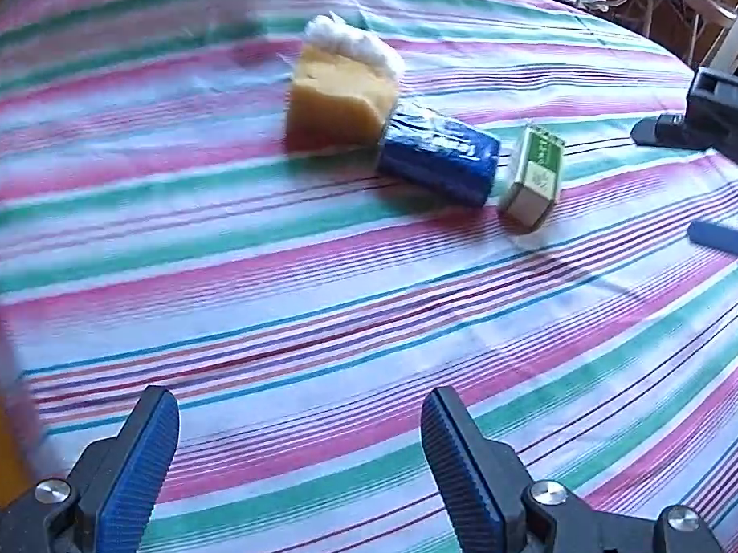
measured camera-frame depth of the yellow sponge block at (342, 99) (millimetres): 295
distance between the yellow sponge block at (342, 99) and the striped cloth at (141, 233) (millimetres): 146
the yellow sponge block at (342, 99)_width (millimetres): 63
